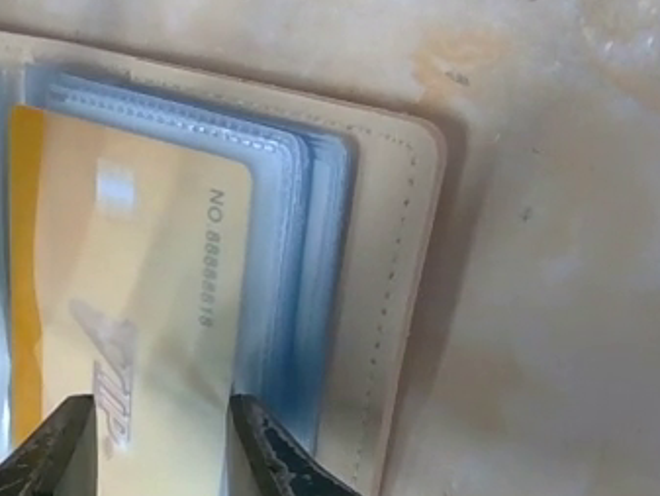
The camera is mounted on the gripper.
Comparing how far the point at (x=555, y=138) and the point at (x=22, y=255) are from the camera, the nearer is the point at (x=555, y=138).
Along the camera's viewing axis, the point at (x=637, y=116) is 0.118 m out.
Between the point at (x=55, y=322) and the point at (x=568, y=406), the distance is 0.093 m.
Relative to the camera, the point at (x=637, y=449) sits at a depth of 0.129 m.
